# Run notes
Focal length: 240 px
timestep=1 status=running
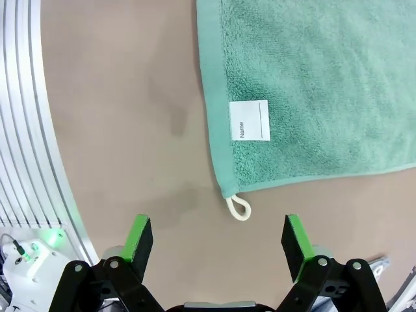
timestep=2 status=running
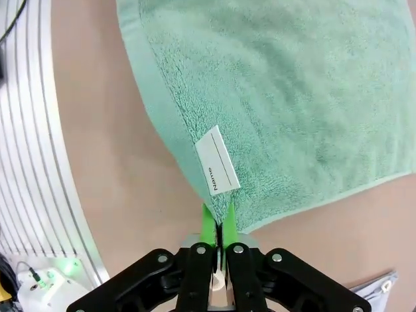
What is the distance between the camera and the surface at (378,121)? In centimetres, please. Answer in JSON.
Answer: {"result_cm": 20.9}
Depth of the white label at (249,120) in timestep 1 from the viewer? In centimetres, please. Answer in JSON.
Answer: {"result_cm": 18.8}
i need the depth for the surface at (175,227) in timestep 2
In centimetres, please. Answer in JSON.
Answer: {"result_cm": 24.2}
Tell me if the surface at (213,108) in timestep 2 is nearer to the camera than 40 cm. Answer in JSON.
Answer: {"result": true}
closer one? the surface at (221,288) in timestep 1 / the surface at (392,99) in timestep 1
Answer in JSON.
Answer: {"result": "surface at (392,99) in timestep 1"}
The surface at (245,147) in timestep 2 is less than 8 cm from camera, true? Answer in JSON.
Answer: {"result": false}
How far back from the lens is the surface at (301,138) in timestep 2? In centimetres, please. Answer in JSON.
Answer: {"result_cm": 20.9}
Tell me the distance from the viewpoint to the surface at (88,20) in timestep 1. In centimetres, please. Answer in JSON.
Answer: {"result_cm": 14.7}
